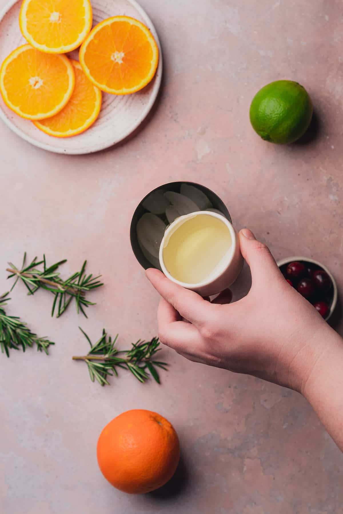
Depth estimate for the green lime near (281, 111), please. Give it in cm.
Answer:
54.2
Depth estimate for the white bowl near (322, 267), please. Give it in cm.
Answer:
55.9
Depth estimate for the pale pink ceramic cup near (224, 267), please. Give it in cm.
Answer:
44.6
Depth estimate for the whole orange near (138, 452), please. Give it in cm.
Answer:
53.8
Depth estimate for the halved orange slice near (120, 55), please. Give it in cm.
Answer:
57.0
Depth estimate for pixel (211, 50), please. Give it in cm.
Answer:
59.9
